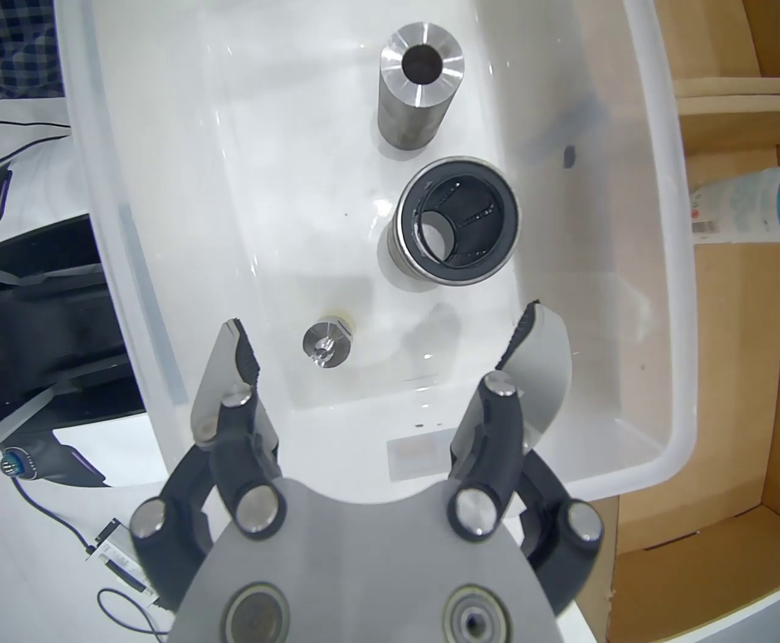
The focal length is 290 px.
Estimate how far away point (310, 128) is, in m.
0.175
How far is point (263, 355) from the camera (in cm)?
19.3
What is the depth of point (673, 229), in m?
0.091
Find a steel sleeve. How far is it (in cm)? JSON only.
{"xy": [420, 91], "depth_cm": 12.6}
